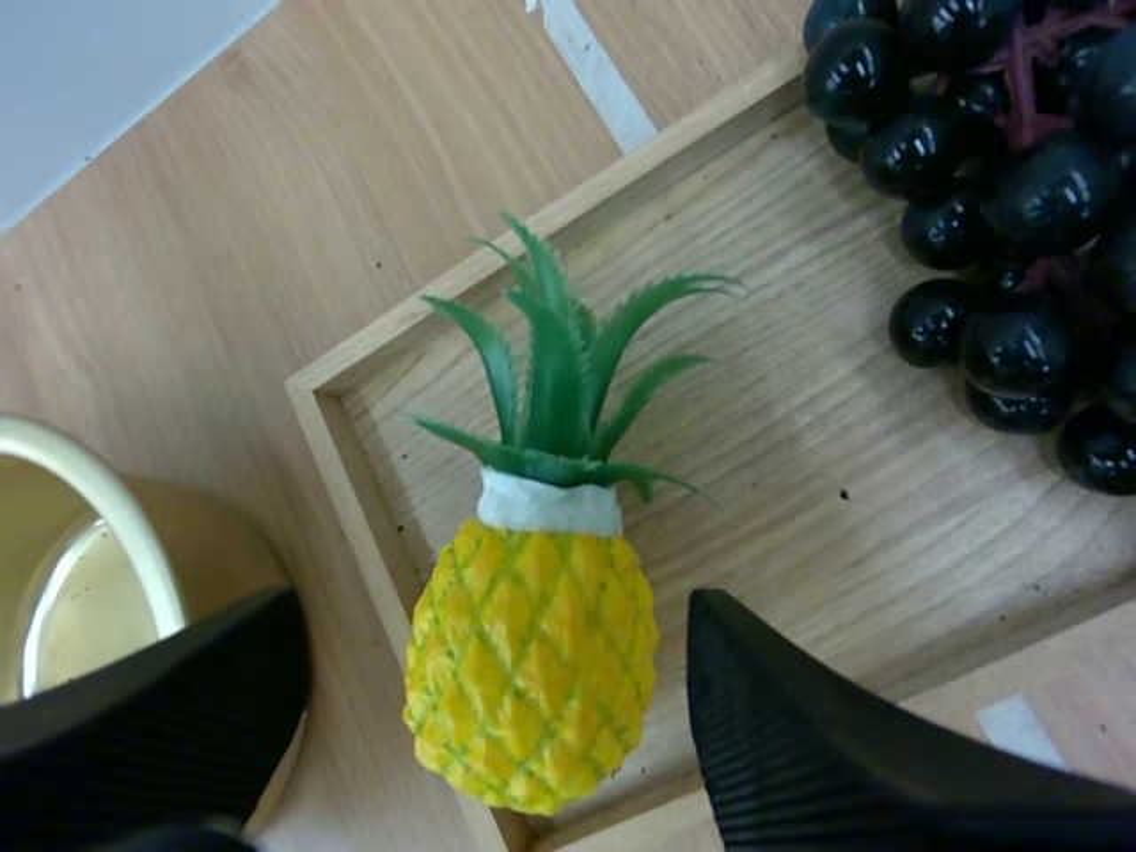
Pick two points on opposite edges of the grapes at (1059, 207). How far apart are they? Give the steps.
Actual span ≈ 2.0 cm
Endpoints: (1023, 157), (1084, 242)
Apparent span = √((1084 - 1023)² + (242 - 157)²) = 105 px
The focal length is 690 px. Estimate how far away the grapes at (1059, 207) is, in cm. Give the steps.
Distance = focal length · actual span / apparent span = 690 · 2.0 / 105 = 13.1 cm
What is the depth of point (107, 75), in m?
0.254
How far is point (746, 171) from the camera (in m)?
0.191
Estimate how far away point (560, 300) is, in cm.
14.7
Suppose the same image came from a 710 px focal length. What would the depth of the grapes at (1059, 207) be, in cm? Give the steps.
Distance = focal length · actual span / apparent span = 710 · 2.0 / 105 = 13.5 cm
